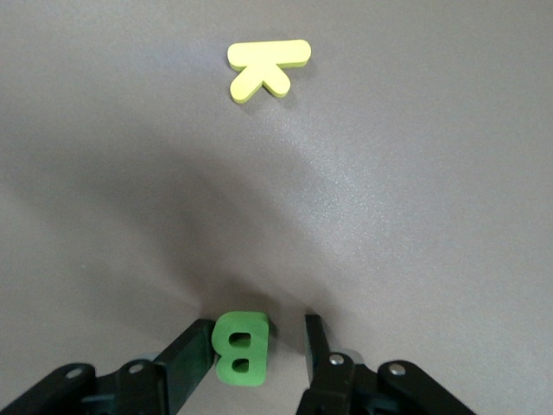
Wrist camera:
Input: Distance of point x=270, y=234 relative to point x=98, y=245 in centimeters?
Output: ~7.3 centimetres.
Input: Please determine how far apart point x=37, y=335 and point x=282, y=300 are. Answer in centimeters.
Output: ~10.7 centimetres.
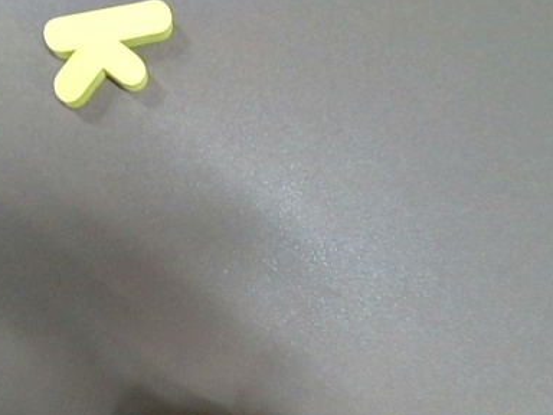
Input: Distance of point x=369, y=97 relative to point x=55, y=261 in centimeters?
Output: ~9.7 centimetres.
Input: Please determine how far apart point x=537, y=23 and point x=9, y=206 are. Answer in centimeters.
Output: ~15.5 centimetres.
